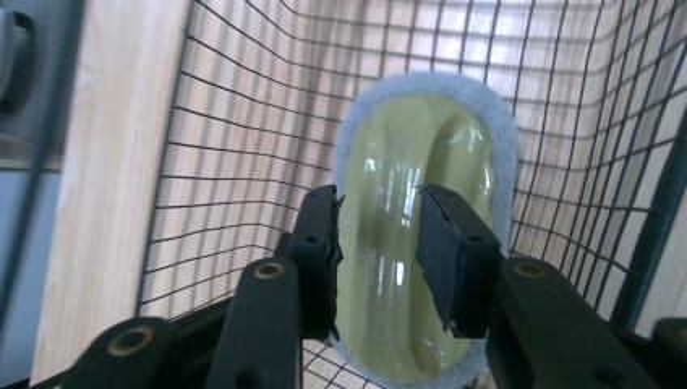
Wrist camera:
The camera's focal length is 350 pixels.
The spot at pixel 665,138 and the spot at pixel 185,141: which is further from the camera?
The spot at pixel 185,141
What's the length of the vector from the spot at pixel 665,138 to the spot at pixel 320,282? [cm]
15.0 cm
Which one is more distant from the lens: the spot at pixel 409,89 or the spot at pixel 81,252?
The spot at pixel 81,252
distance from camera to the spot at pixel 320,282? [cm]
7.4 cm
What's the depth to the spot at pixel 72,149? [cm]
28.1 cm
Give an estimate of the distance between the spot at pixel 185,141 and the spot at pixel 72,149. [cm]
12.4 cm
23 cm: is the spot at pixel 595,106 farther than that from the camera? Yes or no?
No
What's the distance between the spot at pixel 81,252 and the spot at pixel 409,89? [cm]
28.7 cm
